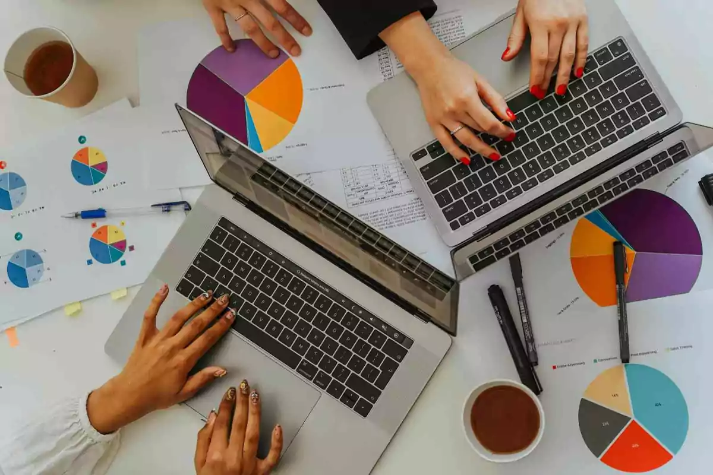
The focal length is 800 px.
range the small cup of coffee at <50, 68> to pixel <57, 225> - 0.178 m
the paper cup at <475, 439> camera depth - 0.820 m
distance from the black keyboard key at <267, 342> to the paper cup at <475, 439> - 0.241 m
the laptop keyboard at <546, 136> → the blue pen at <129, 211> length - 0.473 m
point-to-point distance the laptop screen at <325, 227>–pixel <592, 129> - 0.294 m
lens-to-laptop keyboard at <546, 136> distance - 0.838 m
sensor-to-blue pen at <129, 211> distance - 0.921 m
